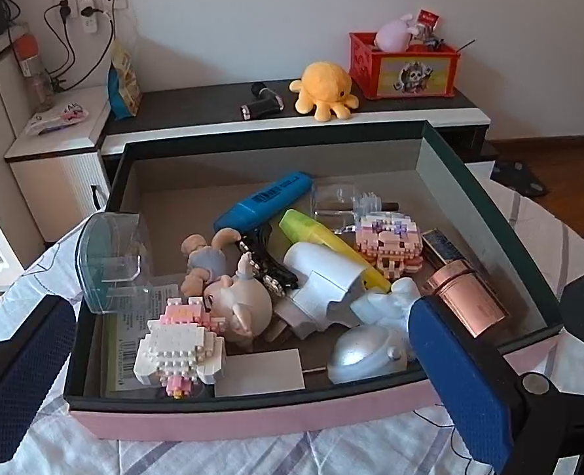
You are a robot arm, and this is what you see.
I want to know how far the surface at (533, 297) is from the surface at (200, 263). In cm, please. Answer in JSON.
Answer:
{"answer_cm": 21.7}
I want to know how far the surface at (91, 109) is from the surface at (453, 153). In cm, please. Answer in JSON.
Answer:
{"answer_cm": 108.8}
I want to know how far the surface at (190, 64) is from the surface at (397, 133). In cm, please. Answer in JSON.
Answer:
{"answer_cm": 108.1}
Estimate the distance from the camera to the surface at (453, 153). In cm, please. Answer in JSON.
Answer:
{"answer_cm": 32.2}
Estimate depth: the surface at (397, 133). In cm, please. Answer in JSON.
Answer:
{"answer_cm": 36.3}
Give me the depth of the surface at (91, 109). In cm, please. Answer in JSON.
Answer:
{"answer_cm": 105.9}
